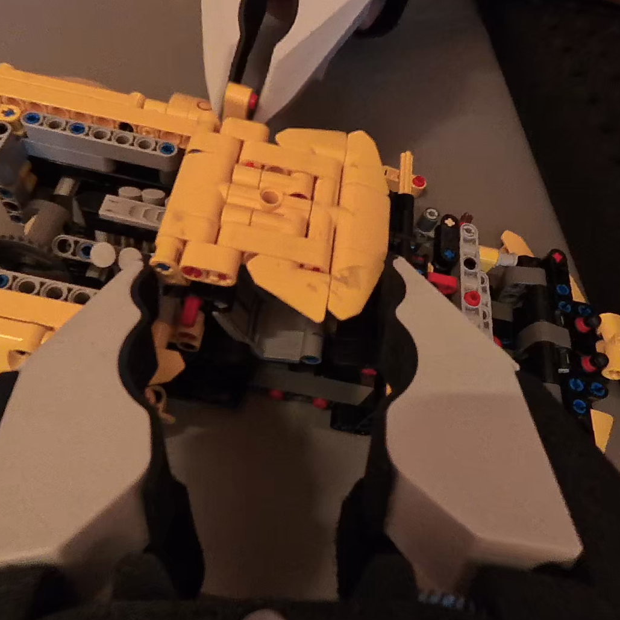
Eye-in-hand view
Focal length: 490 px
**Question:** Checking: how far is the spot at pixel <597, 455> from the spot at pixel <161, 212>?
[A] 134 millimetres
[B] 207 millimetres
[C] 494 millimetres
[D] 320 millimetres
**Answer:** [A]

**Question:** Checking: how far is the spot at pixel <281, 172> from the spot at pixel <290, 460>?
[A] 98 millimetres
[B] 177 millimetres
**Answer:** [A]

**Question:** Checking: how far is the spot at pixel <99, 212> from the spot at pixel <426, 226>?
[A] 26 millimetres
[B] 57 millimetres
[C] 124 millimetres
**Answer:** [C]

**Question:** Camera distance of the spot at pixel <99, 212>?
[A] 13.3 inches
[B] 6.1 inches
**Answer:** [B]

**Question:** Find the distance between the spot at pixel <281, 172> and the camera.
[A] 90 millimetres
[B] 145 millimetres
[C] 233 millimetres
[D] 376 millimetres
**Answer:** [B]

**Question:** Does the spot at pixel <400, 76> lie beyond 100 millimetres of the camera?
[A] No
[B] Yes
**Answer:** [B]

